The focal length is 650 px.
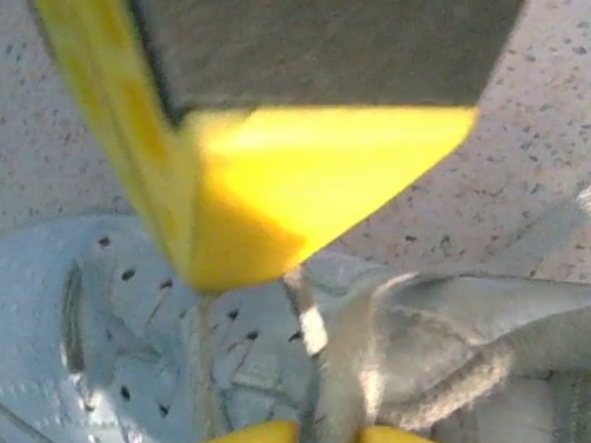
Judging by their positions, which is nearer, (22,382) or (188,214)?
(188,214)

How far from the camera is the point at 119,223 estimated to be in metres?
0.178

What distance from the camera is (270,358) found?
0.396 feet

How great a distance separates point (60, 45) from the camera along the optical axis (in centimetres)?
8.5

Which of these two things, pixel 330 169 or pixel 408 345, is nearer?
pixel 330 169

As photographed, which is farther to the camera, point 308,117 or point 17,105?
point 17,105

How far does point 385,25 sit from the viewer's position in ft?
0.197

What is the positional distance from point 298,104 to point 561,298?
0.077 meters

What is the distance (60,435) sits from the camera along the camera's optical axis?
0.180 metres

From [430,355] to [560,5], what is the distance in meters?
0.166

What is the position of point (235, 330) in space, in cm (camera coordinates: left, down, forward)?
(1.2, 2.2, 13.1)

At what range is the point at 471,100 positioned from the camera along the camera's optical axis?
70 mm

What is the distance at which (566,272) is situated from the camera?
0.196m

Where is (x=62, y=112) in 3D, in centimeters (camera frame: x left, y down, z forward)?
(10.3, -4.8, 28.9)

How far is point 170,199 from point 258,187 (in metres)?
0.012

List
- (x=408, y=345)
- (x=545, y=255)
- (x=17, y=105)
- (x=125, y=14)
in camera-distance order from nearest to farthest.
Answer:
1. (x=125, y=14)
2. (x=408, y=345)
3. (x=545, y=255)
4. (x=17, y=105)

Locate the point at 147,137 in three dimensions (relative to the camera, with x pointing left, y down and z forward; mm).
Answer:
(15, -9, 68)

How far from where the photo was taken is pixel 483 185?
0.213m

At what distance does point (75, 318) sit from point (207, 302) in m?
0.053

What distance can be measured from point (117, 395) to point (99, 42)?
0.116 meters

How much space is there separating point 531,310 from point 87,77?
8.2cm

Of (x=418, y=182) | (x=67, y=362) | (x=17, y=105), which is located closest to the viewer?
(x=67, y=362)

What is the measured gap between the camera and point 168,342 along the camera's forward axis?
0.489 ft
